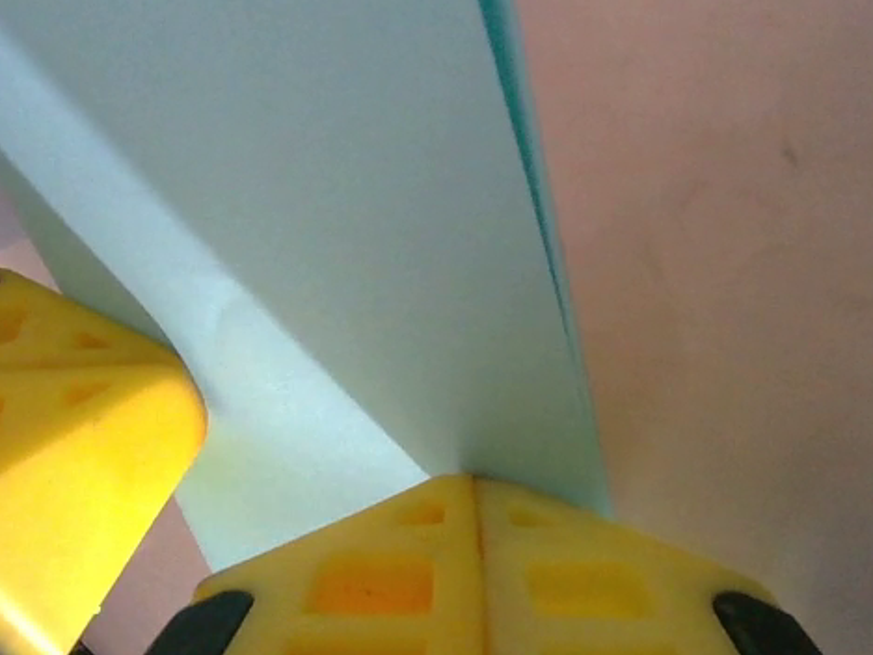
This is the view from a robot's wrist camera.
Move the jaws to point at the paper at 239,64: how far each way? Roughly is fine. Jog 3 centimetres left and 5 centimetres up.
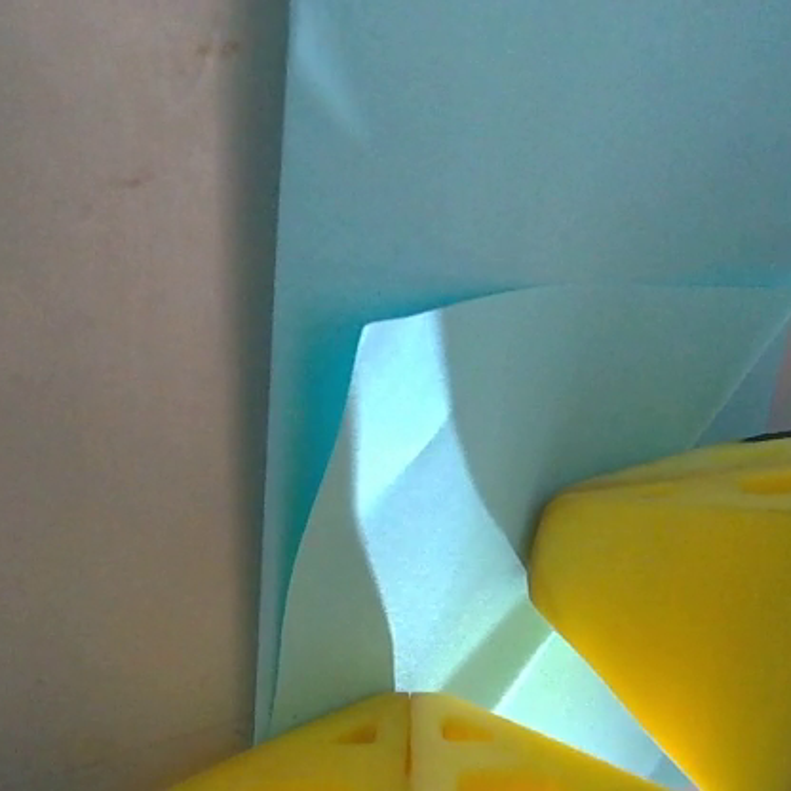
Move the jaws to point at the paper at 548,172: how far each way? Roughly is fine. Jog 1 centimetre right and 6 centimetres up.
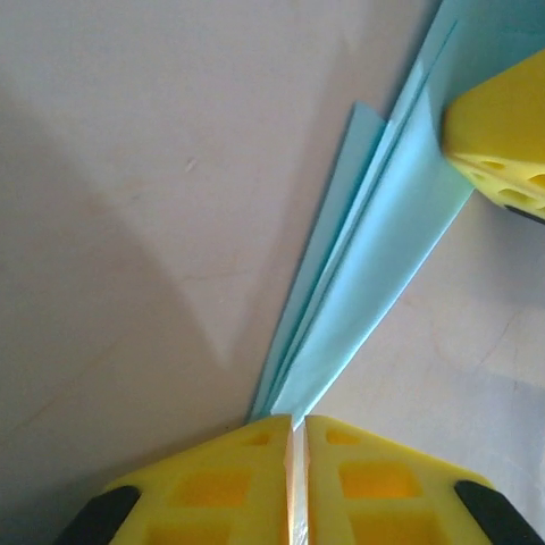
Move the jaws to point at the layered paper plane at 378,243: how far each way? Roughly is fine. Jog 2 centimetres right and 3 centimetres up.
